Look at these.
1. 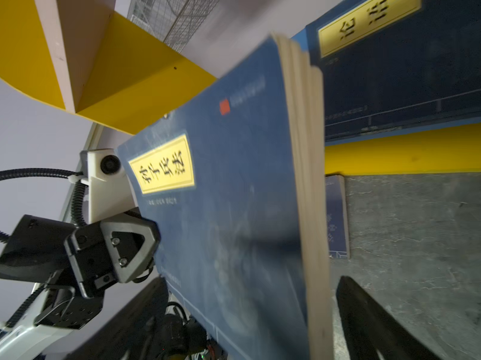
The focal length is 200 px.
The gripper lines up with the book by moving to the right.
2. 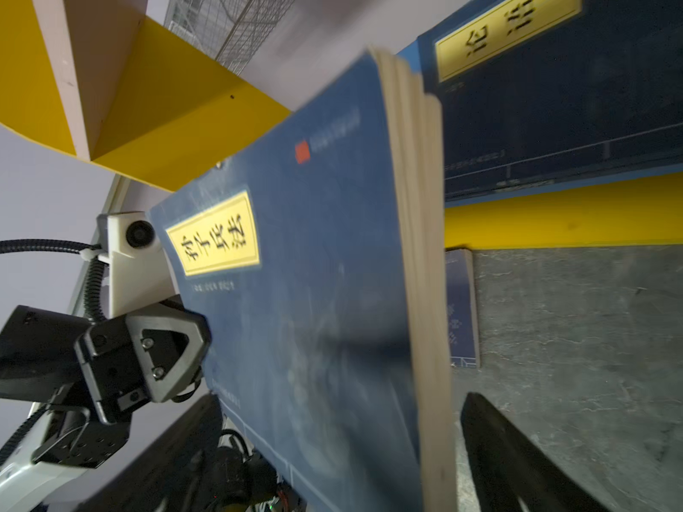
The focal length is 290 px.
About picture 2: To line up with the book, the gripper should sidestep right.
